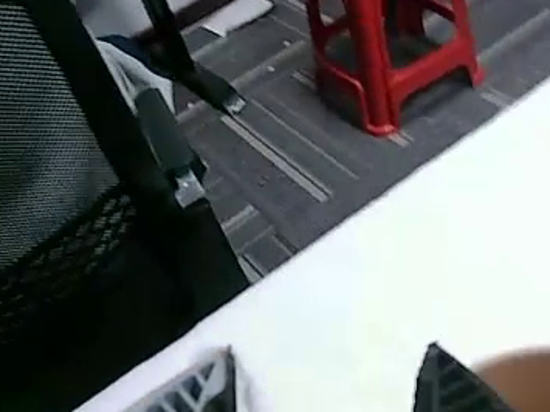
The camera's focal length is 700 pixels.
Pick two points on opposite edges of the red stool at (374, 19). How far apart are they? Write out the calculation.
Physical size ≈ 36.6 cm
Endpoints: (310, 28), (467, 7)
Apparent size = √((467 − 310)² + (28 − 7)²) = 158 px
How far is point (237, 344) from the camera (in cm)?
46.3
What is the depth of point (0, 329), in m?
0.69
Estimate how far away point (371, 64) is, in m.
1.51
